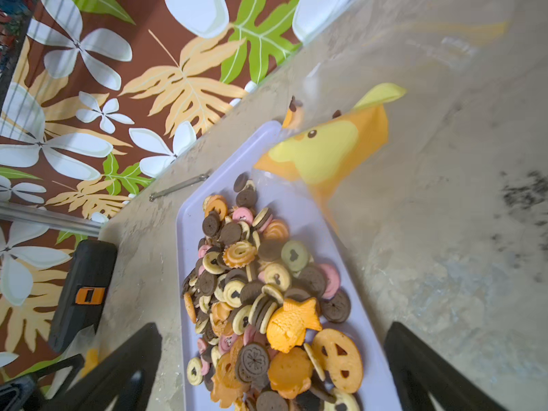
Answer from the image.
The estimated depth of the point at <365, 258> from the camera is 22.7 centimeters.
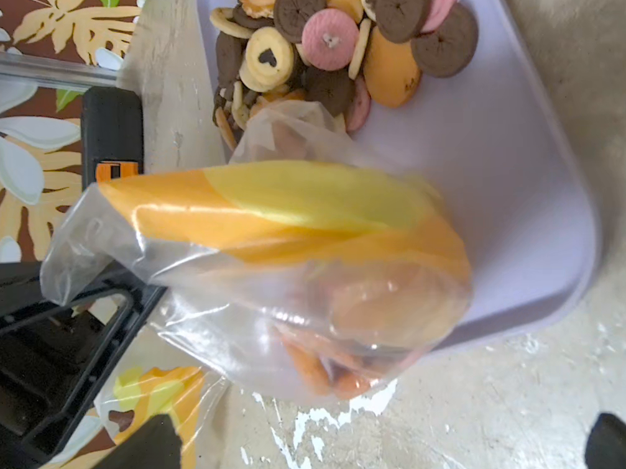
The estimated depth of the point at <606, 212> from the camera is 13.2 centimeters.
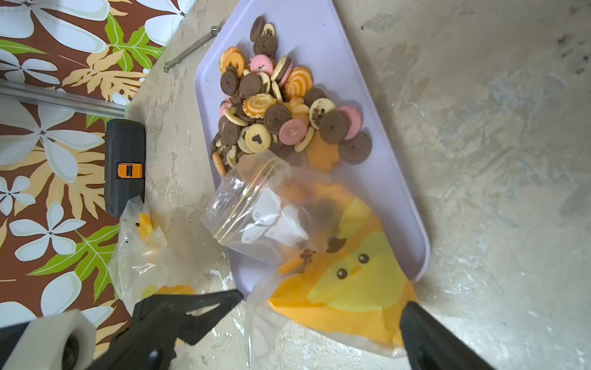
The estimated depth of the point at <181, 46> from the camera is 47.9 centimeters.
